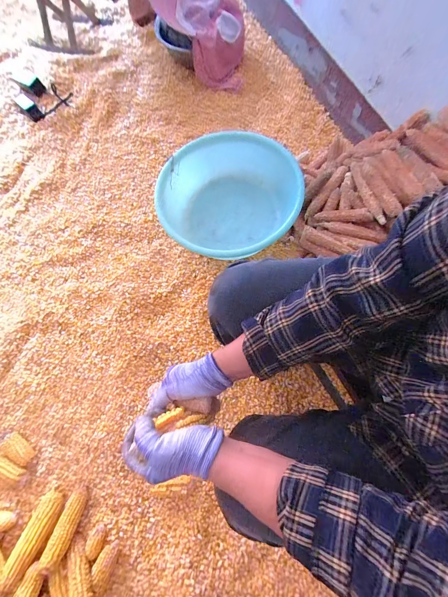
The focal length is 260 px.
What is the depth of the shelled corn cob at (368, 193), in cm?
63.9
